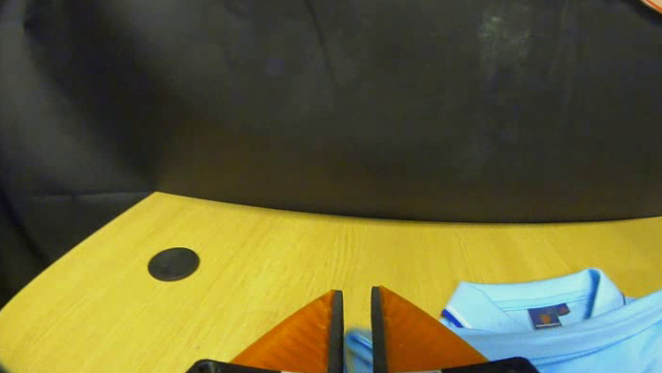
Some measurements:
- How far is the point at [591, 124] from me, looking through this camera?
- The point at [591, 124] sits about 22.2 centimetres away.
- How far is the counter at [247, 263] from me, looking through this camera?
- The counter at [247, 263] sits about 25.3 centimetres away.
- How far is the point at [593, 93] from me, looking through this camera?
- The point at [593, 93] sits about 20.7 centimetres away.
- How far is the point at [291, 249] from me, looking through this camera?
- The point at [291, 249] sits about 27.5 centimetres away.
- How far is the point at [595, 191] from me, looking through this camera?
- The point at [595, 191] sits about 25.5 centimetres away.
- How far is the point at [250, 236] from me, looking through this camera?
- The point at [250, 236] sits about 29.3 centimetres away.
